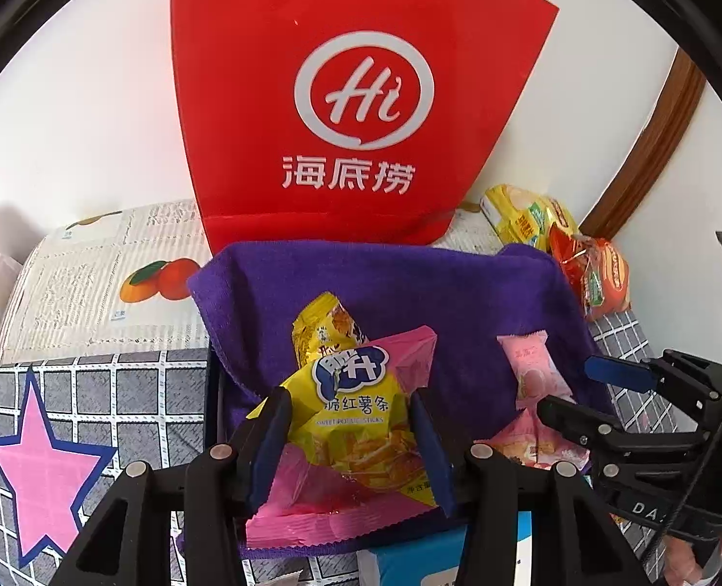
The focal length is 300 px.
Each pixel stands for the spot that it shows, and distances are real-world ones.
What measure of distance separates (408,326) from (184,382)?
0.570 feet

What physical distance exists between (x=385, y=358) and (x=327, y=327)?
0.052m

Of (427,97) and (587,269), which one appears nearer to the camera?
(427,97)

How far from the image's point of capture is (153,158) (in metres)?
0.235

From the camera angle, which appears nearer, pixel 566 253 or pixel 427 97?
pixel 427 97

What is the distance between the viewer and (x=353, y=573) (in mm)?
120

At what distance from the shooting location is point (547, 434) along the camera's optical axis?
5.71 inches

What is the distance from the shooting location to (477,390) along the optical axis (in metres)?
0.213

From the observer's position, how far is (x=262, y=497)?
0.064 meters

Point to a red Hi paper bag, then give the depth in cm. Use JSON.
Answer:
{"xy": [356, 108], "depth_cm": 15.8}

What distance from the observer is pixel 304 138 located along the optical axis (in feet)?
0.562

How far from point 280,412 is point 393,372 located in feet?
0.152

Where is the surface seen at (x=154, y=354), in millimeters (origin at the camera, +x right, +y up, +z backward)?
(-151, -42, -177)

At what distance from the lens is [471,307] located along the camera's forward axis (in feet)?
0.845

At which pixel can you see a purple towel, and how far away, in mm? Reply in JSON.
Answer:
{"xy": [404, 292], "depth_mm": 247}

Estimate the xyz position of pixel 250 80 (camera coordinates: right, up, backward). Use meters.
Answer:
(-0.060, 0.121, -0.127)

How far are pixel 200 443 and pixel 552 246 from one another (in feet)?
1.300

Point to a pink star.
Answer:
(44, 472)

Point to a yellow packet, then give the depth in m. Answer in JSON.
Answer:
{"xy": [327, 326], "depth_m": 0.162}

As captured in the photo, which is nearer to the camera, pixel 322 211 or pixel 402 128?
pixel 402 128

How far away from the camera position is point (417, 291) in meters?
0.251
